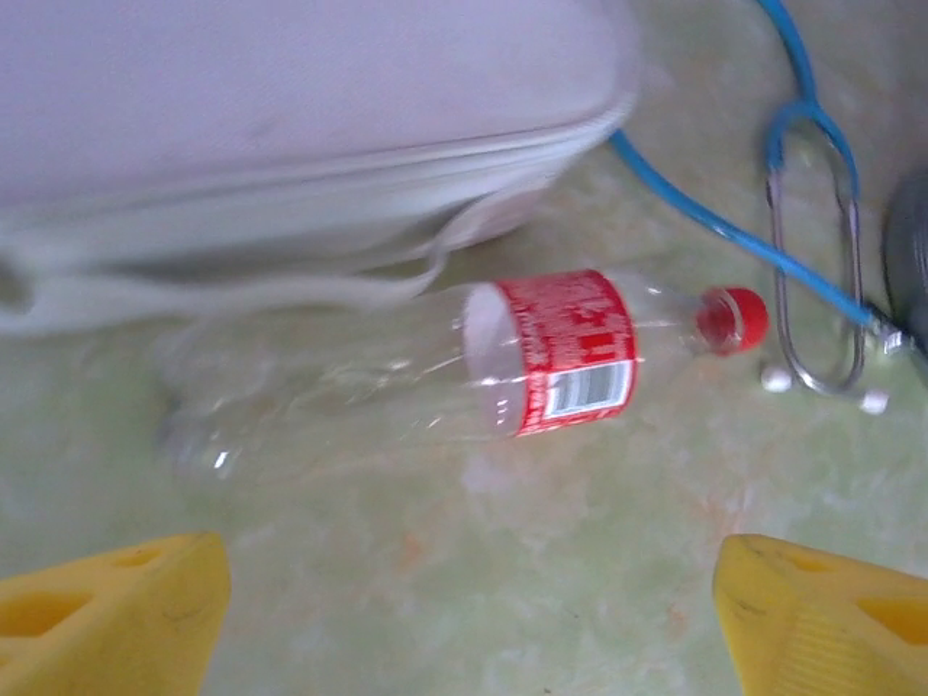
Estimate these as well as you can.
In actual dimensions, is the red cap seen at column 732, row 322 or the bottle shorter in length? The red cap
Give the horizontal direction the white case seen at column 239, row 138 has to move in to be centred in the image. Right
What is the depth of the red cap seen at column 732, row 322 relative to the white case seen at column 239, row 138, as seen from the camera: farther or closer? Farther
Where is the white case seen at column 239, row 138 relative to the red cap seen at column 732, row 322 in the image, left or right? Left
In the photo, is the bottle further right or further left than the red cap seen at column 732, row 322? Left
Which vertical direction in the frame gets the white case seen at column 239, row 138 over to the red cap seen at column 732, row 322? Down
